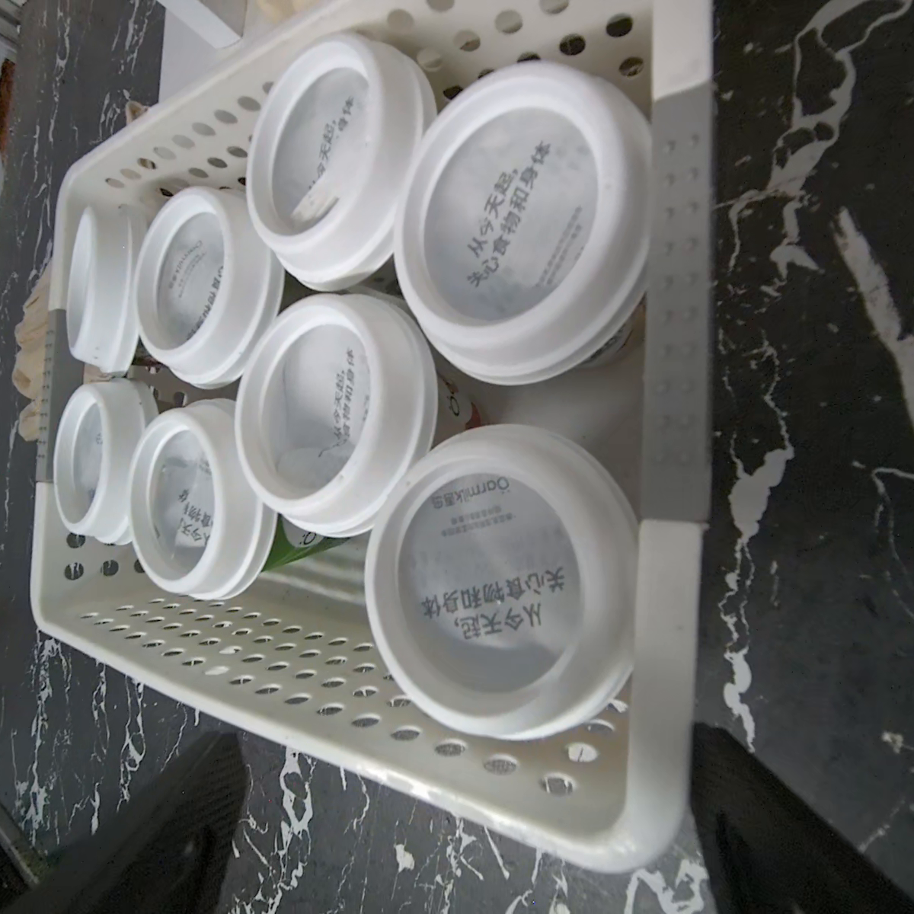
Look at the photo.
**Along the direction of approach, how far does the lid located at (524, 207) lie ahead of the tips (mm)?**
79 millimeters

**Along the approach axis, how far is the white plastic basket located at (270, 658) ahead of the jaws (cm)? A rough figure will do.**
8 centimeters

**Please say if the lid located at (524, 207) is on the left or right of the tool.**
right

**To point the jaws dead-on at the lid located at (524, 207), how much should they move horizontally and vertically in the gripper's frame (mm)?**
13 millimeters to the right and 84 millimeters up

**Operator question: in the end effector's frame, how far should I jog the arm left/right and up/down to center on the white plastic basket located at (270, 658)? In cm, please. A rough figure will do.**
8 centimeters to the left and 6 centimeters down

